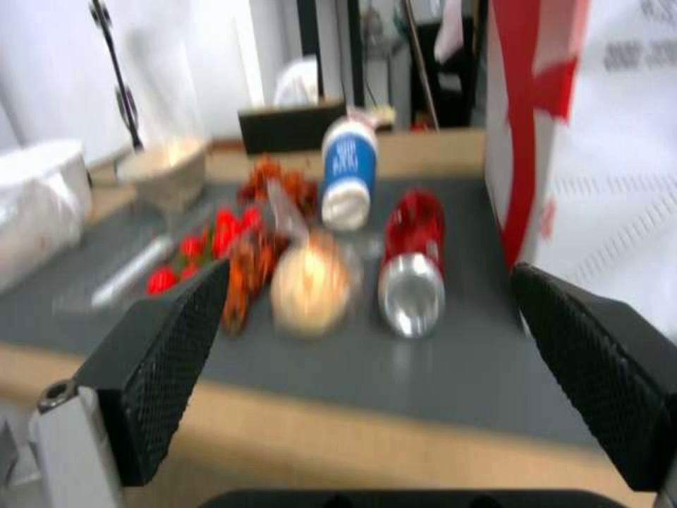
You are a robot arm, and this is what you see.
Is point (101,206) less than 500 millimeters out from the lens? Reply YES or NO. NO
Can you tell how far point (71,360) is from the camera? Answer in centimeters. 33.4 centimeters
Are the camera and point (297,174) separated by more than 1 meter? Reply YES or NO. NO
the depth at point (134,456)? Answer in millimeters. 71 millimeters
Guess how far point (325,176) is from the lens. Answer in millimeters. 492 millimeters
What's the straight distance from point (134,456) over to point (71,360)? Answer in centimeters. 34.6 centimeters
